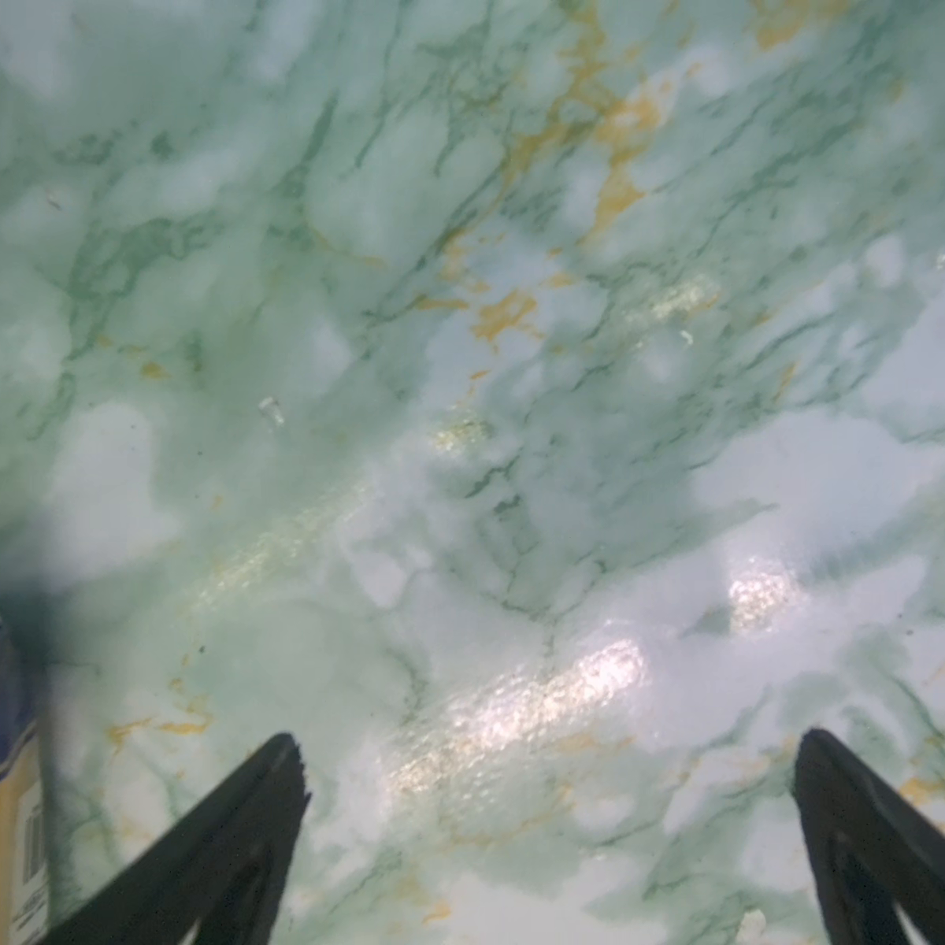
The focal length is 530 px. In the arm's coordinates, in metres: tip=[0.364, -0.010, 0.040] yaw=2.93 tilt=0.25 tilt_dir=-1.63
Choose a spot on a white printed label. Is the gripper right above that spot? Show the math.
White printed label: pixel (29, 854)
Spot straight below the gripper: (542, 661)
Offset right in the image ~ -0.120 m
Offset up in the image ~ -0.041 m
Image right, in the arm's axes = (cos(yaw), sin(yaw)) = (cos(2.93), sin(2.93)) = (-0.978, 0.210)
Image up, in the arm's axes = (-sin(yaw), cos(yaw)) = (-0.210, -0.978)
Move = offset right * image right + offset up * image up = -0.120 * (-0.978, 0.210) + (-0.041) * (-0.210, -0.978) = (0.126, 0.015) m
New position = tip + move = (0.364, -0.010) + (0.126, 0.015) = (0.490, 0.005) m
Length of the move = sqrt(0.126**2 + 0.015**2) = 0.127 m
Lined up (within 0.02 m)? 0.127 >= 0.02, so no
